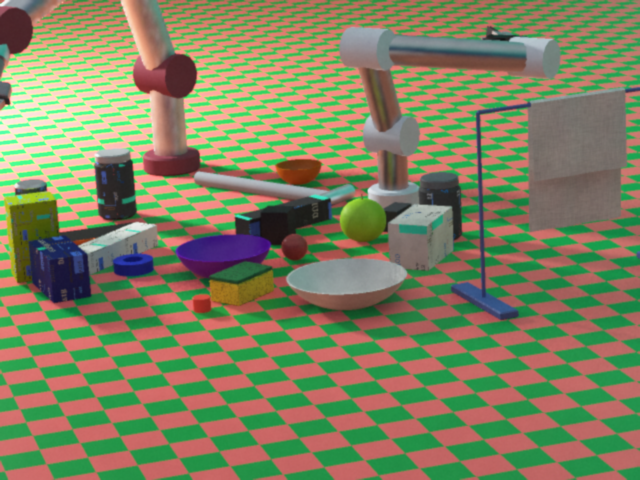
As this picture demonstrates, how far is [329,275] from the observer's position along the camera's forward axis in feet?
9.825

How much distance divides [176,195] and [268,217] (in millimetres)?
410

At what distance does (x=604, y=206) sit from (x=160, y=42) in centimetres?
109.4

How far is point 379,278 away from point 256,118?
1.290 meters

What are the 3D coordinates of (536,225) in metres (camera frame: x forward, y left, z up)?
(2.899, -0.322, 0.022)

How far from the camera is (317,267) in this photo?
2.994 m

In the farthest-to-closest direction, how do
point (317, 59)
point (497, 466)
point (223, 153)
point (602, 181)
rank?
point (317, 59)
point (223, 153)
point (602, 181)
point (497, 466)

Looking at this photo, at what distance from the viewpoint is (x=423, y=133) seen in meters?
3.981

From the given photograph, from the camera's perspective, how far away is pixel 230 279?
9.633 feet

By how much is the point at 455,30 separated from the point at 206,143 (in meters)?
1.301

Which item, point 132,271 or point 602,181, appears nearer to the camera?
point 602,181

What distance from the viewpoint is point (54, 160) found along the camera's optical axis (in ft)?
12.886

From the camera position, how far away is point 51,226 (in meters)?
3.111

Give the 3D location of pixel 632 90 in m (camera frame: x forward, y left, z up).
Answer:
(2.893, -0.463, 0.222)

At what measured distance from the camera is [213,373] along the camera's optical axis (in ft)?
8.724

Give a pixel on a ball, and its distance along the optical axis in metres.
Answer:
(294, 247), 3.133 metres

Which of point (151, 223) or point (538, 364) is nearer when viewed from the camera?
point (538, 364)

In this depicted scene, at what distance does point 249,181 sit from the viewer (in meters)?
3.577

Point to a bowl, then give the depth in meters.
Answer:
(347,282), 2.990 meters
